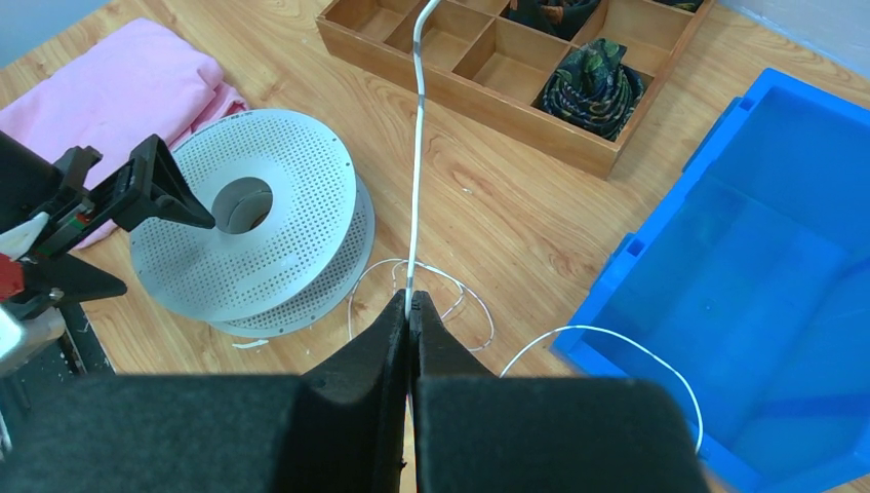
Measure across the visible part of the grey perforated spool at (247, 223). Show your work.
True size ≈ 19.5 cm
Endpoints: (174, 312), (327, 128)
Size in the image = sqrt((327 - 174)^2 + (312 - 128)^2) = 239 px
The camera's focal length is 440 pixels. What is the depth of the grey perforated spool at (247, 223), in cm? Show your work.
Depth = focal length * true size / size in the image = 440 * 19.5 / 239 = 35.9 cm
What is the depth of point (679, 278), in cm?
36.4
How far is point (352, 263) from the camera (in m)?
0.377
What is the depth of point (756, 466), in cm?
27.1
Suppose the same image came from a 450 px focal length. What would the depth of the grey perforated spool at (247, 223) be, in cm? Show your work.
Depth = focal length * true size / size in the image = 450 * 19.5 / 239 = 36.7 cm
